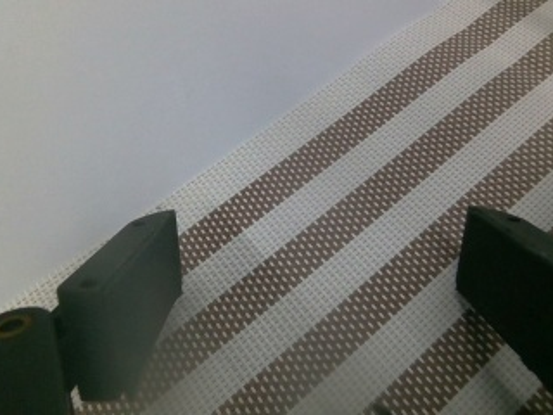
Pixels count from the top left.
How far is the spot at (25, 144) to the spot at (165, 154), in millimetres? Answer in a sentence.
The spot at (25, 144) and the spot at (165, 154) sit about 53 millimetres from each other.
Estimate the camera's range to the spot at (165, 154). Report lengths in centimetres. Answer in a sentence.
The camera sees the spot at (165, 154) at a depth of 12.9 centimetres.
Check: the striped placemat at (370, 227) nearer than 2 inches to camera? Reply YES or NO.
NO.
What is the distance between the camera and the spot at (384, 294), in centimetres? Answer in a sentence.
The spot at (384, 294) appears at a camera distance of 10.3 centimetres.
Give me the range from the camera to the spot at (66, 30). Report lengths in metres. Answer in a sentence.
From the lens, the spot at (66, 30) is about 0.160 metres away.
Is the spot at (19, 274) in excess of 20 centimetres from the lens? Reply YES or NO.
NO.
